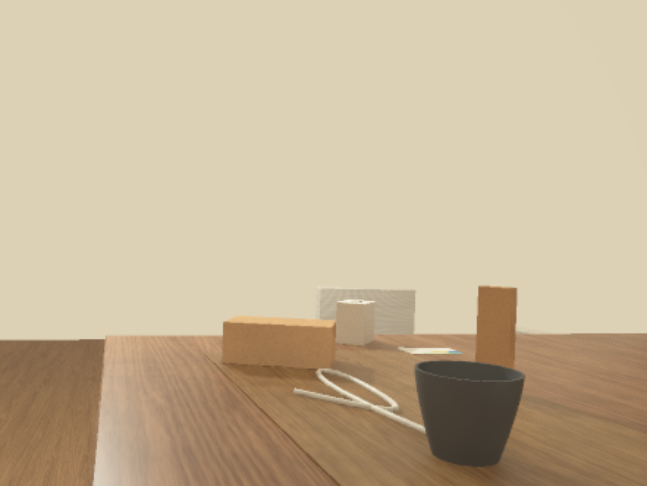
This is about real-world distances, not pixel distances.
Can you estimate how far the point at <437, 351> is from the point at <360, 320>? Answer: approx. 5.0 in
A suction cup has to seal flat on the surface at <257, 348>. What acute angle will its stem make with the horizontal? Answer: approx. 0°
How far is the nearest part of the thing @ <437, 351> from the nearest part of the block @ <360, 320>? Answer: approx. 2.0 in
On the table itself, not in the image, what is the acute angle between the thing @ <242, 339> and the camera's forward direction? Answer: approx. 85°
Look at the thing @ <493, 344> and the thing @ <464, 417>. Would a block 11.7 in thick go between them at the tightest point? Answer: no
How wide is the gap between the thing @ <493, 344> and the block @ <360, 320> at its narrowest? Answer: approx. 11.6 in
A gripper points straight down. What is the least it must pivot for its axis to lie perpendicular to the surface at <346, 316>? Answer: approx. 90°
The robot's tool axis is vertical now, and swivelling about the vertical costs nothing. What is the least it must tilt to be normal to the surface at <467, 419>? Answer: approx. 77°
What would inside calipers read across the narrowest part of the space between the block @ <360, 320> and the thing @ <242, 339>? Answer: approx. 6.1 in
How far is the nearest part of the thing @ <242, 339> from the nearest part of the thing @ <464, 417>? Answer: approx. 10.5 in
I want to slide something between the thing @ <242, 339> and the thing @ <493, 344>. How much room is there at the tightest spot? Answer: approx. 6.6 in
